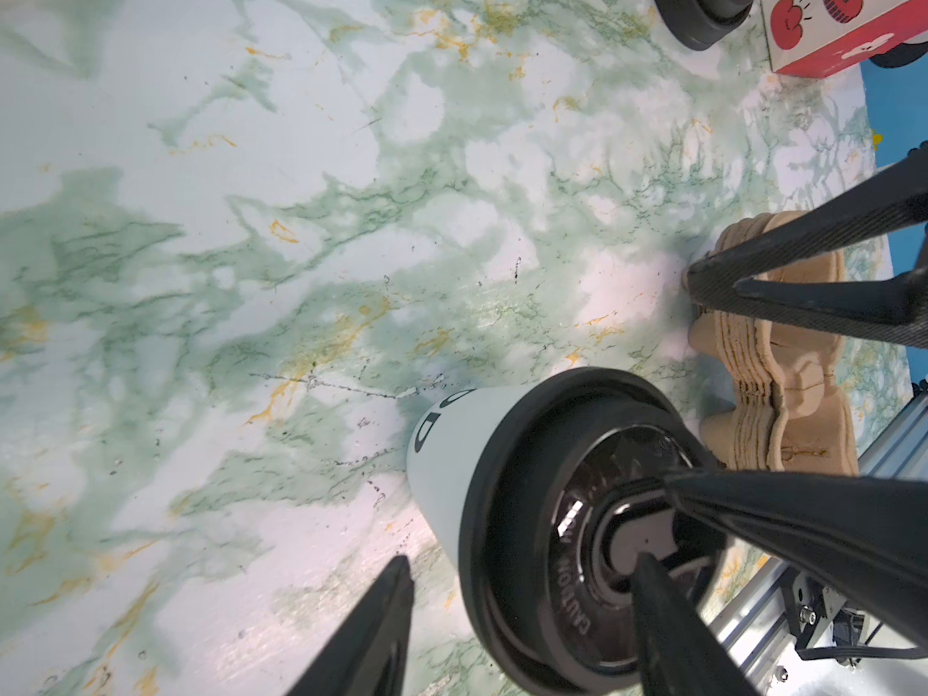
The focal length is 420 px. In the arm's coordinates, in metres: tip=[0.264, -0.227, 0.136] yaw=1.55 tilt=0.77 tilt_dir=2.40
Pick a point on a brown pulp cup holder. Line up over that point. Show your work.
Brown pulp cup holder: at (798, 390)
Where the gripper would land: (481, 552)
Gap right in the image ≈ 0.250 m
Gap up in the image ≈ 0.033 m
Image right, in the arm's axes = (cos(yaw), sin(yaw)) = (cos(1.55), sin(1.55)) = (0.021, 1.000)
Image up, in the arm's axes = (-sin(yaw), cos(yaw)) = (-1.000, 0.021)
Move = gap right × image right + gap up × image up = 0.250 × (0.021, 1.000) + 0.033 × (-1.000, 0.021) = (-0.028, 0.251) m
Goal = tip + move = (0.264, -0.227) + (-0.028, 0.251) = (0.236, 0.024) m
Distance to move = √((-0.028)² + 0.251²) = 0.253 m
Lined up already (within 0.02 m)? 0.253 ≥ 0.02, so no
